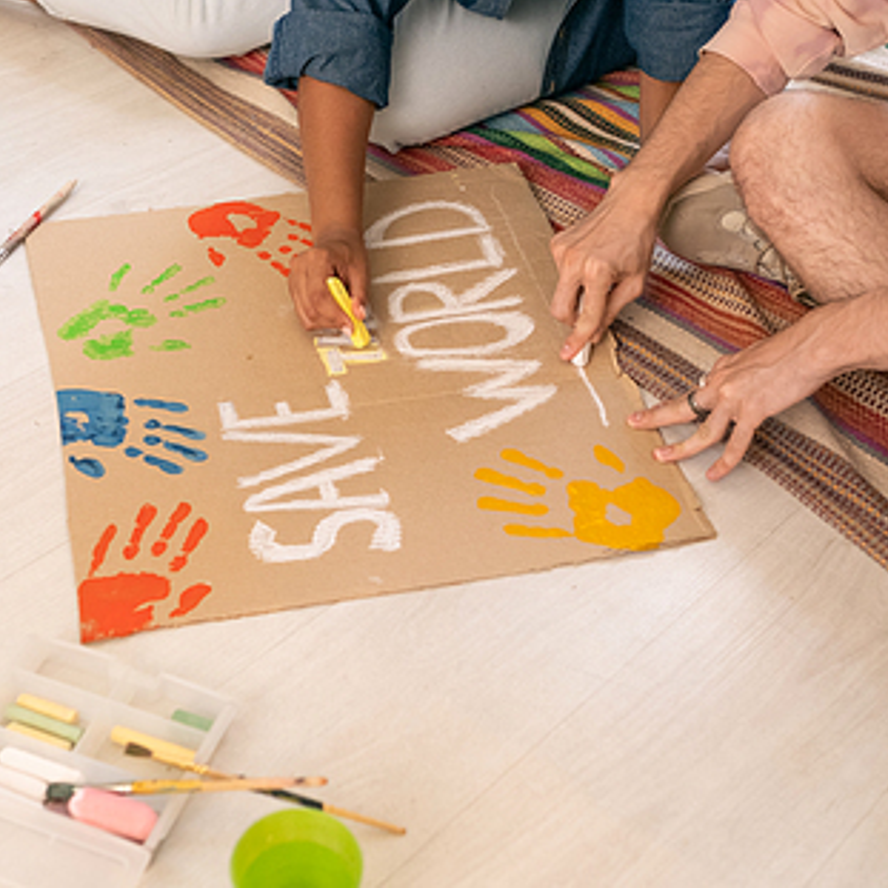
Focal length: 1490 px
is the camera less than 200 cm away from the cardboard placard yes
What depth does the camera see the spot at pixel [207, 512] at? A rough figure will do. about 142 cm
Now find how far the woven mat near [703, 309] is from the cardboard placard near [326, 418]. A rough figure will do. about 47 cm
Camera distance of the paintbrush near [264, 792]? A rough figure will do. about 115 cm
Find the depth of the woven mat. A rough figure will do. about 167 cm
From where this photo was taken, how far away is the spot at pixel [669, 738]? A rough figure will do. about 128 cm
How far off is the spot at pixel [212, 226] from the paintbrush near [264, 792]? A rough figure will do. about 81 cm
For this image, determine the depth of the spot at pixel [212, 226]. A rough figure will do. about 176 cm
